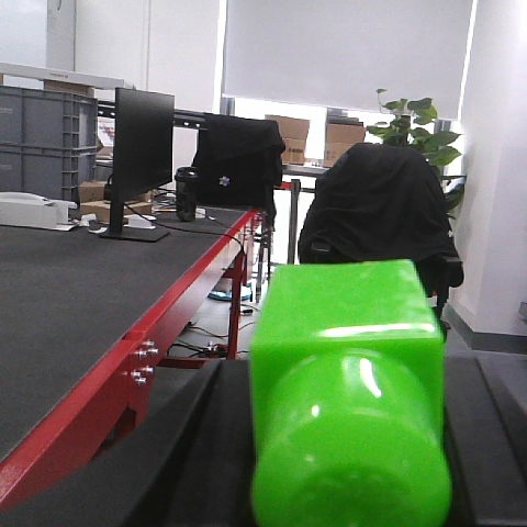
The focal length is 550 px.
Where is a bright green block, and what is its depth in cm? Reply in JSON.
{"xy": [346, 373], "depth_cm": 8.4}
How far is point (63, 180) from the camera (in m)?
2.056
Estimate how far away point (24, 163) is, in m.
2.026
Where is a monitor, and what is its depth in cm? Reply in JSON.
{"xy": [143, 155], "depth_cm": 165.2}
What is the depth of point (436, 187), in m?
2.388
